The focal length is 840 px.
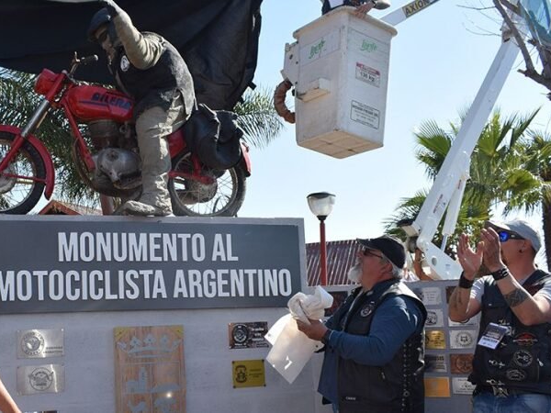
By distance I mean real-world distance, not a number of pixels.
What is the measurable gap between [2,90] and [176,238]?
356 inches

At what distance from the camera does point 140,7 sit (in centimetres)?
759

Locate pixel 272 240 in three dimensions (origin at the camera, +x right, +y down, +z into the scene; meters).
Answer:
(-0.02, 0.26, 6.37)

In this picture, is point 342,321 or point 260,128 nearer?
point 342,321

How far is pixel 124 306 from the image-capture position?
576 centimetres

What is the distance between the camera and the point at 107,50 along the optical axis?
6388mm

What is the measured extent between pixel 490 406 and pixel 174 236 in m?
2.60

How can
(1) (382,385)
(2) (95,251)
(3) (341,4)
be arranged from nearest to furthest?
(1) (382,385), (2) (95,251), (3) (341,4)

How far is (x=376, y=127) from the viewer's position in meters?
7.17

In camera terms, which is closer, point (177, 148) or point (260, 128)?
point (177, 148)

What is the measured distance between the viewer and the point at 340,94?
691 centimetres

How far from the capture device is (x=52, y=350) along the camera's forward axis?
5.49 meters

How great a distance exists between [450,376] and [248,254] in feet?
5.52

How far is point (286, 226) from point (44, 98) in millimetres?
2138

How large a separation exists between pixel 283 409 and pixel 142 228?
165cm

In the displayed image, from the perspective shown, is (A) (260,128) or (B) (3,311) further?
(A) (260,128)

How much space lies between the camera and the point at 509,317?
14.5 ft

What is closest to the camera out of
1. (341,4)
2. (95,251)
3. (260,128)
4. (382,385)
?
(382,385)

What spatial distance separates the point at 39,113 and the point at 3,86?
27.0 feet

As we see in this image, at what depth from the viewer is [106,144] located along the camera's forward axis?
21.5ft

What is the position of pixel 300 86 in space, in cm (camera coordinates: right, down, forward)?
(22, -103, 725)

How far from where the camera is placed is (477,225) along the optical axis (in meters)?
15.3

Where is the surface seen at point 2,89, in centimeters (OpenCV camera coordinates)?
(-457, -196, 1395)
